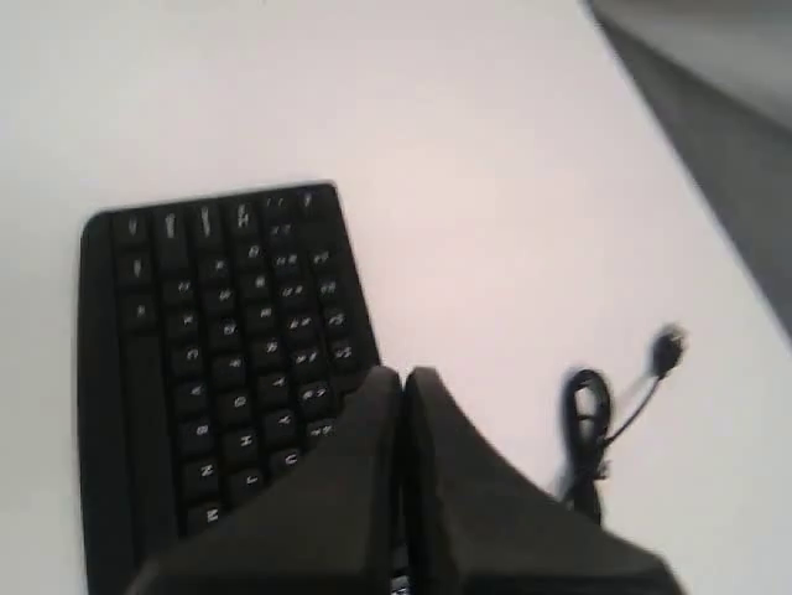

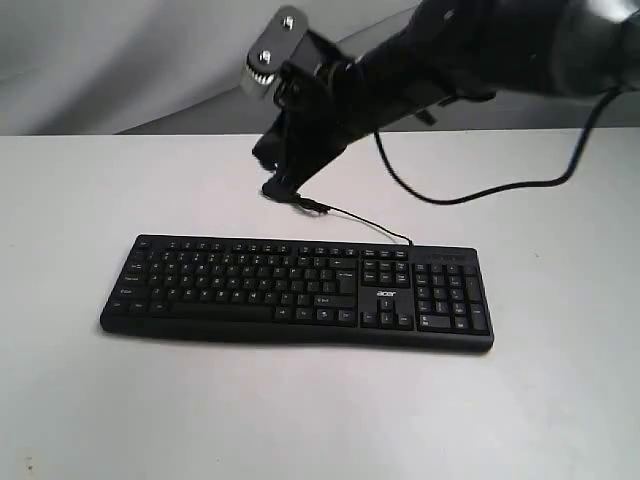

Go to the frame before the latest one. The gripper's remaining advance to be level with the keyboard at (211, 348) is 17.7 cm.
